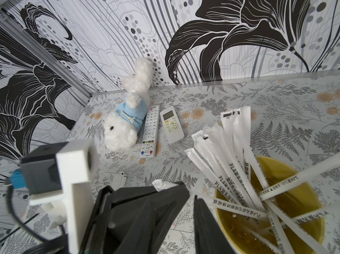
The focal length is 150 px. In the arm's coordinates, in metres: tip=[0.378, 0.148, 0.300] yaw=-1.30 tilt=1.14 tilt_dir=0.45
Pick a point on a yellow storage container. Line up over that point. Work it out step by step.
Yellow storage container: pixel (303, 196)
Where the gripper would land: (223, 230)
Gap right in the image ≈ 0.118 m
Gap up in the image ≈ 0.026 m
Image right, in the arm's axes = (cos(yaw), sin(yaw)) = (cos(-1.30), sin(-1.30)) = (0.267, -0.964)
Image up, in the arm's axes = (-sin(yaw), cos(yaw)) = (0.964, 0.267)
Move = gap right · image right + gap up · image up = 0.118 · (0.267, -0.964) + 0.026 · (0.964, 0.267) = (0.057, -0.107) m
Goal = tip + move = (0.378, 0.148) + (0.057, -0.107) = (0.435, 0.041) m
Distance to move = √(0.057² + (-0.107)²) = 0.121 m
Already lined up (within 0.02 m)? 0.121 ≥ 0.02, so no
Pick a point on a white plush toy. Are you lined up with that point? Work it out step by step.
White plush toy: pixel (125, 127)
Where the gripper would land: (223, 230)
Gap right in the image ≈ -0.233 m
Gap up in the image ≈ 0.239 m
Image right, in the arm's axes = (cos(yaw), sin(yaw)) = (cos(-1.30), sin(-1.30)) = (0.267, -0.964)
Image up, in the arm's axes = (-sin(yaw), cos(yaw)) = (0.964, 0.267)
Move = gap right · image right + gap up · image up = -0.233 · (0.267, -0.964) + 0.239 · (0.964, 0.267) = (0.168, 0.288) m
Goal = tip + move = (0.378, 0.148) + (0.168, 0.288) = (0.546, 0.436) m
Distance to move = √(0.168² + 0.288²) = 0.333 m
Lined up (within 0.02 m)? 0.333 ≥ 0.02, so no
